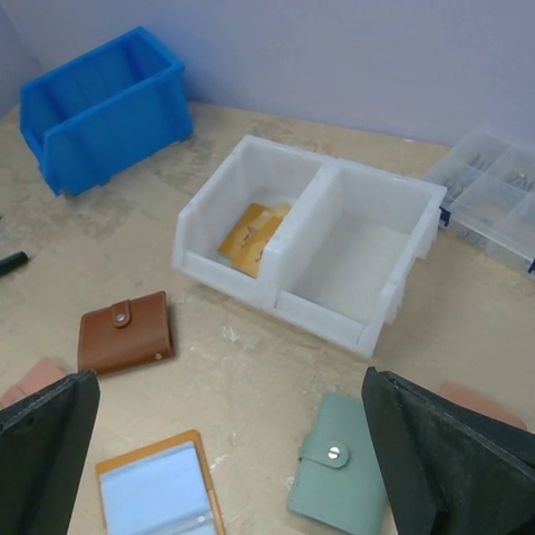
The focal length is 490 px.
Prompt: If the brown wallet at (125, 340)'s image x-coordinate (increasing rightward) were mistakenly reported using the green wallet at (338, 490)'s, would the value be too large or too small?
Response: too large

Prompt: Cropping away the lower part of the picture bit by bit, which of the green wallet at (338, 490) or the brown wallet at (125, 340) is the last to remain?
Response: the brown wallet

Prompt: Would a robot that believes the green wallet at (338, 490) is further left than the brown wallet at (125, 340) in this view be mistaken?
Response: yes

